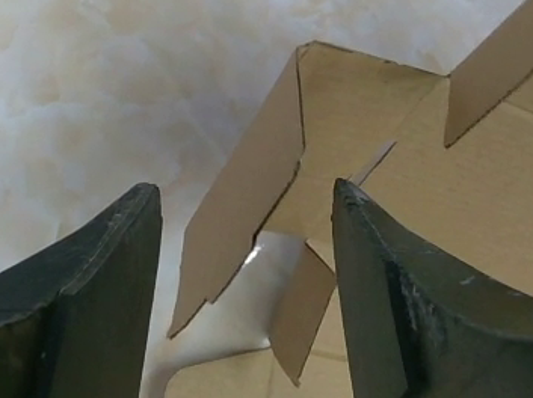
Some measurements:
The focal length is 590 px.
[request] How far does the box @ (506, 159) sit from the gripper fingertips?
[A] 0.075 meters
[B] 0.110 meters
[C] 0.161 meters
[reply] [B] 0.110 meters
